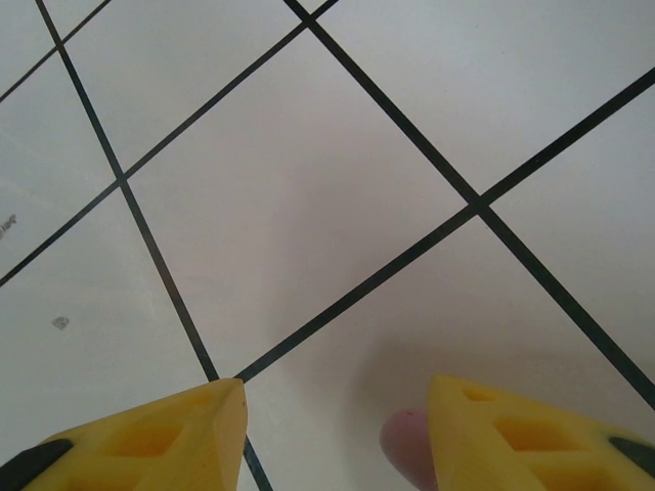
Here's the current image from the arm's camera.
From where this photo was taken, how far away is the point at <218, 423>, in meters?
0.07
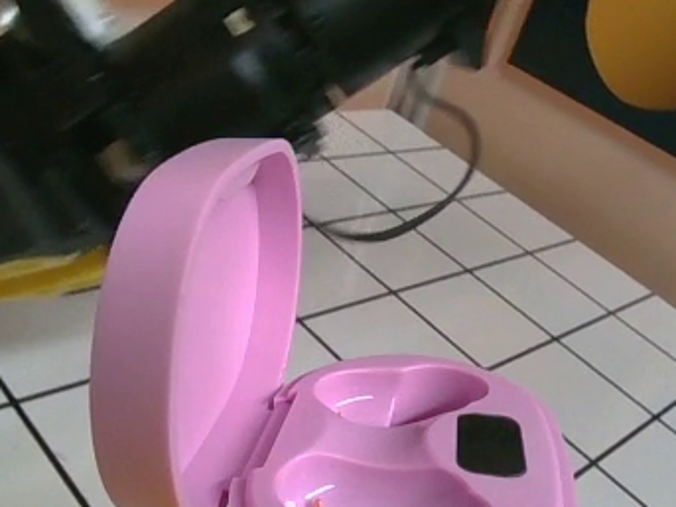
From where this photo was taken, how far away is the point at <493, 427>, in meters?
0.10
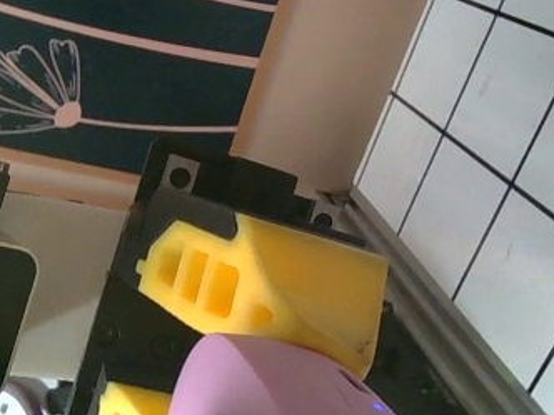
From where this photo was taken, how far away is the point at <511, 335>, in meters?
0.42
